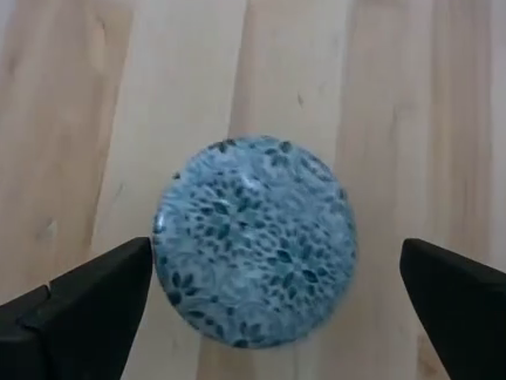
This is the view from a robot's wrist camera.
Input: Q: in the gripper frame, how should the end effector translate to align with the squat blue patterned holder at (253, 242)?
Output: 0.3 inches to the left and 0.3 inches up, roughly.
